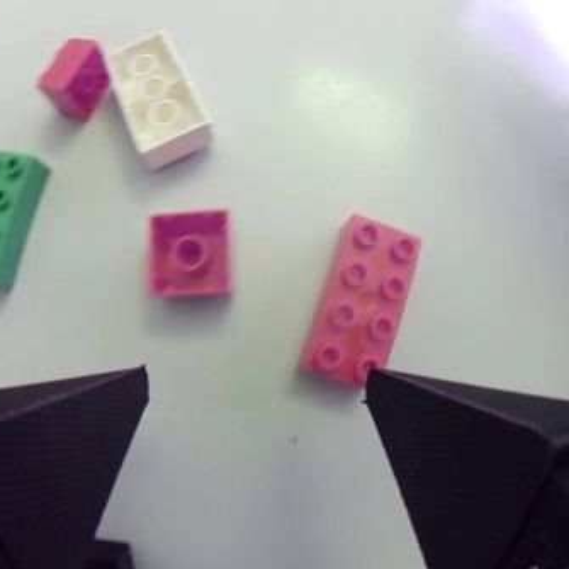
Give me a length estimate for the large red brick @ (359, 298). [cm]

6cm

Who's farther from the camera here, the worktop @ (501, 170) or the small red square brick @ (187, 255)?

the worktop

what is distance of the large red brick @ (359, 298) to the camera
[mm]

141mm

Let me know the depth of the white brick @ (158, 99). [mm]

152mm

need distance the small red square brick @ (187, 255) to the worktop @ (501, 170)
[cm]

16cm

